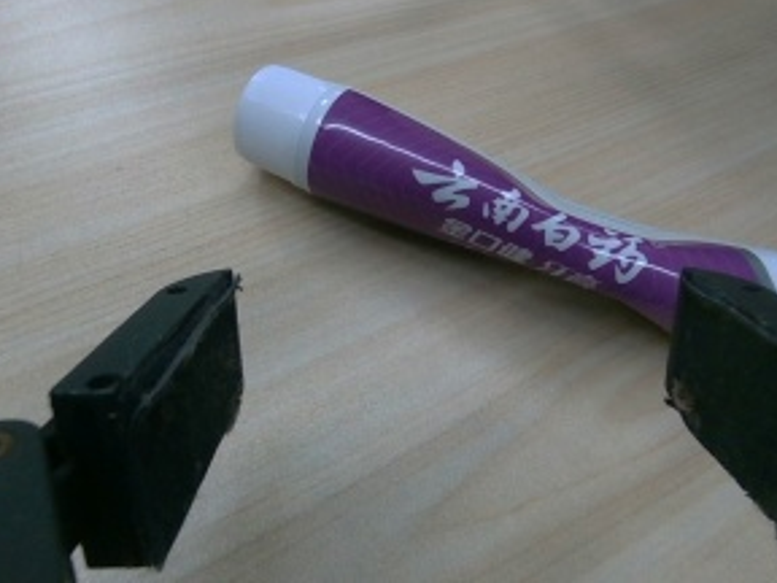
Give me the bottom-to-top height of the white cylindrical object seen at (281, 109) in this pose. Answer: 0.029 metres
